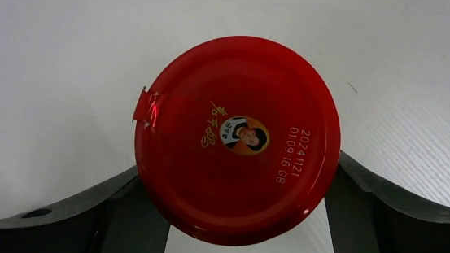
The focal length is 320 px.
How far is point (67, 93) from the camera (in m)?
0.272
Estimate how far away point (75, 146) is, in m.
0.261
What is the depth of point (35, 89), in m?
0.279
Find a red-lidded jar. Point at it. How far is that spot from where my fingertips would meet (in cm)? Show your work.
Where the fingertips would meet: at (250, 151), depth ≈ 14.9 cm
Red-lidded jar: at (238, 128), depth ≈ 9.8 cm
Forward = object depth − fingertip depth = 9.8 − 14.9 = -5.1 cm
Right of the fingertips ≈ -0.2 cm
Down from the fingertips ≈ -1.4 cm
Straight-line distance = √(forward² + right² + down²) = √((-5.1)² + (-0.2)² + (-1.4)²) = 5.3 cm
